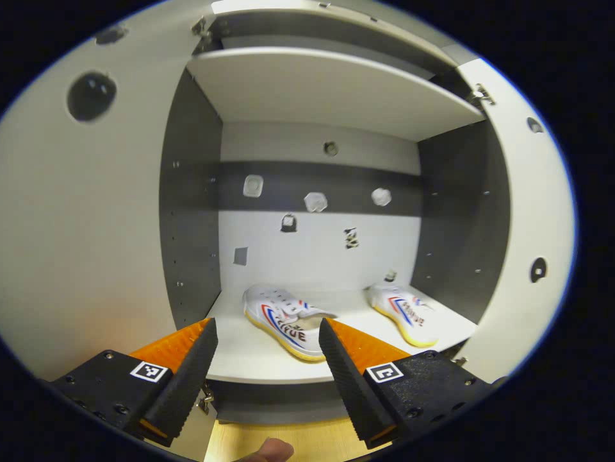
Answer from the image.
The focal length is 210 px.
Give the depth of point <361, 326> relative to the camera. Reply in plain English.

Estimated at 33.0 centimetres.

I'd like the distance from the camera to point <327, 267>. Reply in plain English.

Estimated at 46.8 centimetres.

Report the depth value at point <225, 270>. Reply in plain English.

I'd estimate 42.7 centimetres.

Tell me if point <254, 262> is beyond 70 centimetres from the camera. (Y/N)

N

